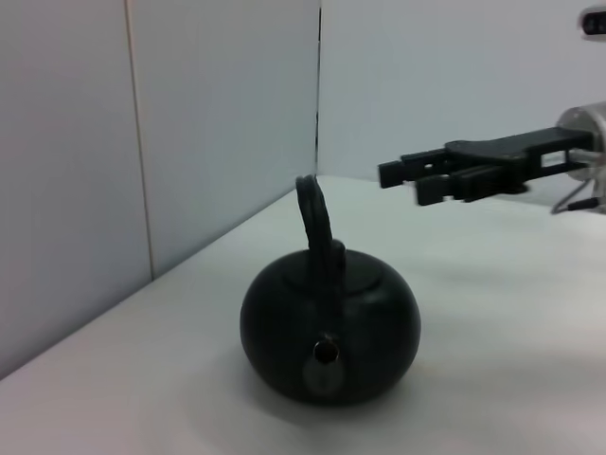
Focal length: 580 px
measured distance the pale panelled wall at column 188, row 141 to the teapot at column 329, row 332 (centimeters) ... 31
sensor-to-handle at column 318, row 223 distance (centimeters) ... 35
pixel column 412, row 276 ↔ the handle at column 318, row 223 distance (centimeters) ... 27
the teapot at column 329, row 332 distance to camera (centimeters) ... 37
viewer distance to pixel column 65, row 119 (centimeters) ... 46
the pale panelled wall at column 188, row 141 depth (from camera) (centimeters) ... 60
